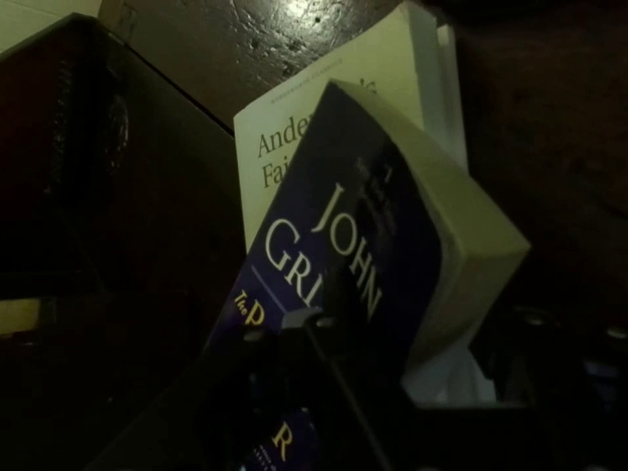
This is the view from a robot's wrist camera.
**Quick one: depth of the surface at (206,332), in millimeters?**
345

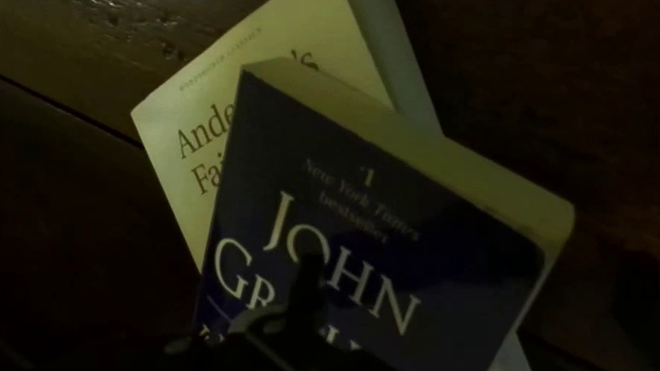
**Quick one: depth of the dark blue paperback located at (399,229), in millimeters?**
148

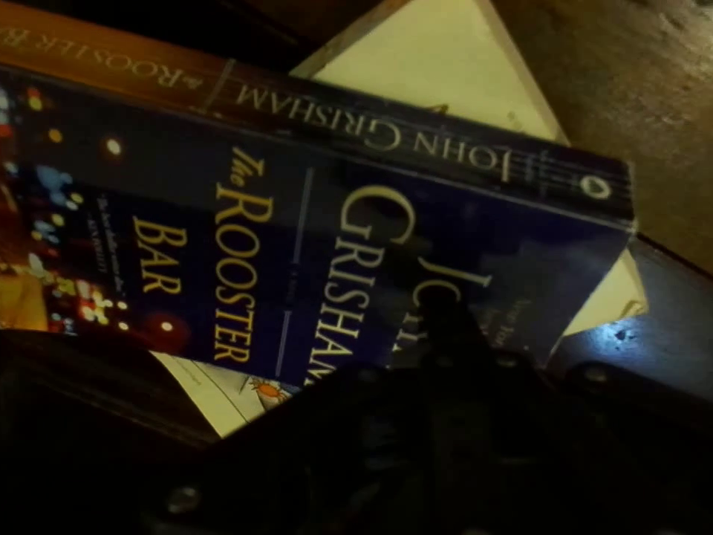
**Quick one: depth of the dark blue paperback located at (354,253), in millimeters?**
162

